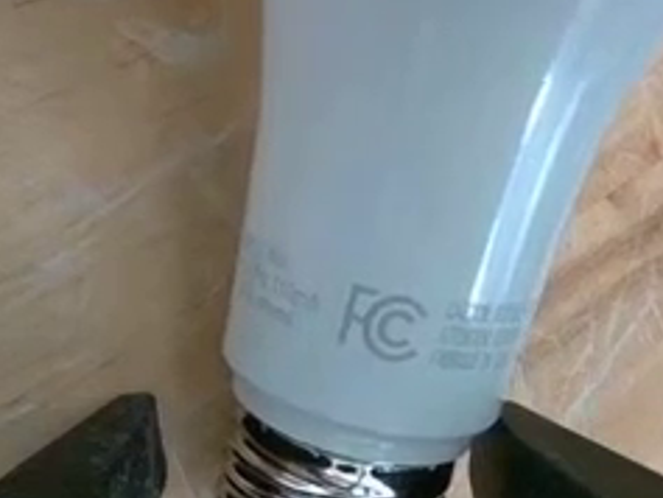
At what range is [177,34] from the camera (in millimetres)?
109

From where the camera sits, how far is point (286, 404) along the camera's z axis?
9.4 centimetres

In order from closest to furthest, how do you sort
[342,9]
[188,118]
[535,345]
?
[342,9]
[188,118]
[535,345]

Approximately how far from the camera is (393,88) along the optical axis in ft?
0.287

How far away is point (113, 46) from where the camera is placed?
0.105m

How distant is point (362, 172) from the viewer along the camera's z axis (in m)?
0.089

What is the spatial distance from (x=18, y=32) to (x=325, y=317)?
0.153 feet

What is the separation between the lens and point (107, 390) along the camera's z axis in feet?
0.337

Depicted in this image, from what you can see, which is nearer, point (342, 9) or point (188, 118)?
point (342, 9)

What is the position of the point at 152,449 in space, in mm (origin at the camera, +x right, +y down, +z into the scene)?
(-20, 23, 100)

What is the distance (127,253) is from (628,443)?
9.4 centimetres

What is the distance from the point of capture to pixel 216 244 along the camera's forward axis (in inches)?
4.41

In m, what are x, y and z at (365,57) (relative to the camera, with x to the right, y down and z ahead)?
(0.003, -0.018, 0.088)

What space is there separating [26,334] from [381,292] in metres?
0.039

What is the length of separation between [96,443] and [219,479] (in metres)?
0.029

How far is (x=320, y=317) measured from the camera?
0.092 metres

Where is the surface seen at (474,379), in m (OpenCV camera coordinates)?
(0.014, 0.013, 0.096)

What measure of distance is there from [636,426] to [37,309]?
10.4cm

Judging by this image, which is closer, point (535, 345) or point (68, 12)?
point (68, 12)

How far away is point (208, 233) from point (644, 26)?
0.053 m

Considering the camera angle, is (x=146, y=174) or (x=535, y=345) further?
(x=535, y=345)

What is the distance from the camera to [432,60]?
0.285ft

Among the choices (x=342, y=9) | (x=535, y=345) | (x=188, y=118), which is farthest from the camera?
(x=535, y=345)
